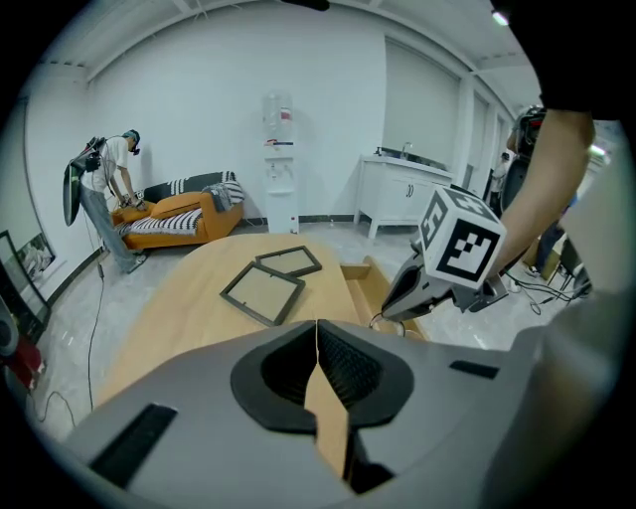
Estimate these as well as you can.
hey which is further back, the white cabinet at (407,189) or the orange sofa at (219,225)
the white cabinet
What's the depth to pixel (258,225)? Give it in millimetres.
around 1717mm
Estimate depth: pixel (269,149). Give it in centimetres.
around 106.0cm
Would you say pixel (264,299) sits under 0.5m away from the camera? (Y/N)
Y
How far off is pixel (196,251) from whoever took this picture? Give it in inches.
around 16.9in
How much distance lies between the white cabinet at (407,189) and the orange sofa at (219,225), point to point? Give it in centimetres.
around 170.5cm
